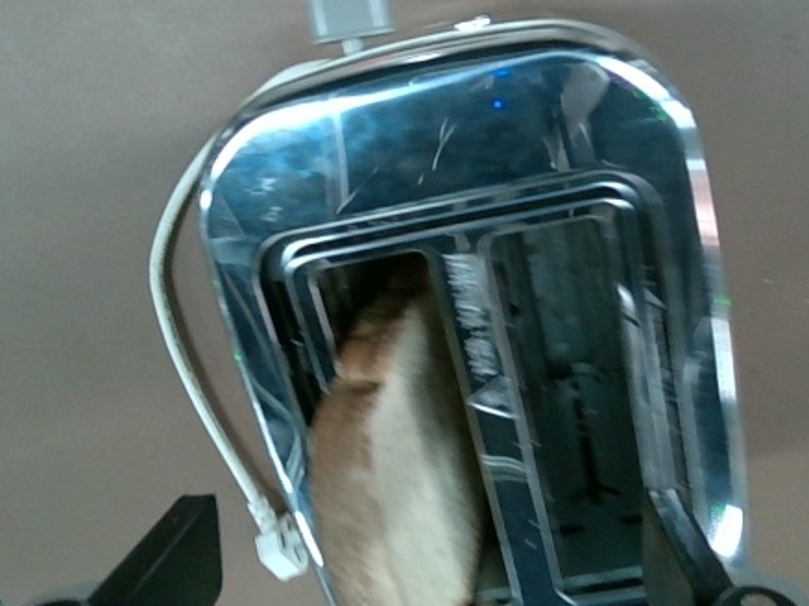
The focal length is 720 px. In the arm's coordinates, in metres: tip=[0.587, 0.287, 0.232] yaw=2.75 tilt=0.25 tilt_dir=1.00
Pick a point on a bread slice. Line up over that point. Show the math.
Bread slice: pixel (399, 497)
Spot straight below the gripper: (454, 378)
Error right in the image ≈ -0.014 m
Error up in the image ≈ -0.021 m
Image right, in the arm's axes = (cos(yaw), sin(yaw)) = (cos(2.75), sin(2.75)) = (-0.924, 0.382)
Image up, in the arm's axes = (-sin(yaw), cos(yaw)) = (-0.382, -0.924)
Move = error right × image right + error up × image up = -0.014 × (-0.924, 0.382) + (-0.021) × (-0.382, -0.924) = (0.021, 0.014) m
New position = tip + move = (0.587, 0.287) + (0.021, 0.014) = (0.608, 0.301) m
Distance to move = √(0.021² + 0.014²) = 0.025 m
Lined up already (within 0.02 m)? 0.025 ≥ 0.02, so no
